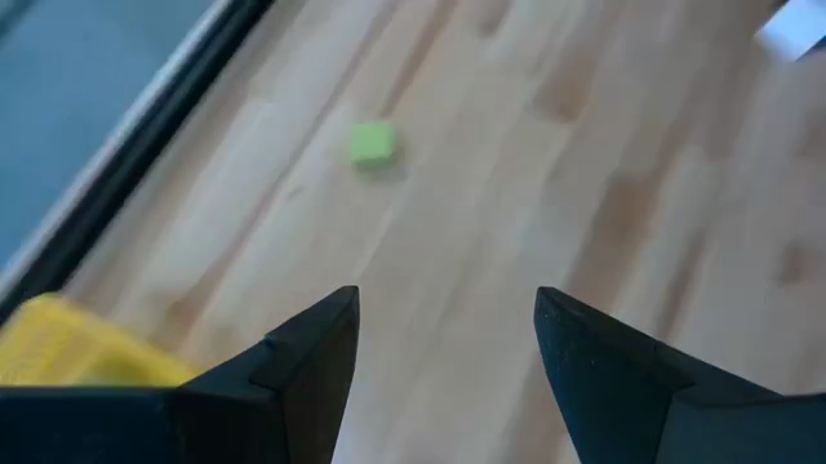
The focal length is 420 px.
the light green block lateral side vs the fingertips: Left
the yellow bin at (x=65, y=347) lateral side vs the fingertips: Left
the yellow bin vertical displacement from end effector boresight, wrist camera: Down: 105 millimeters
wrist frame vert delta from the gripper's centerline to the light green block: Up: 13 millimeters
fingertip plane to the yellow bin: 132 millimeters
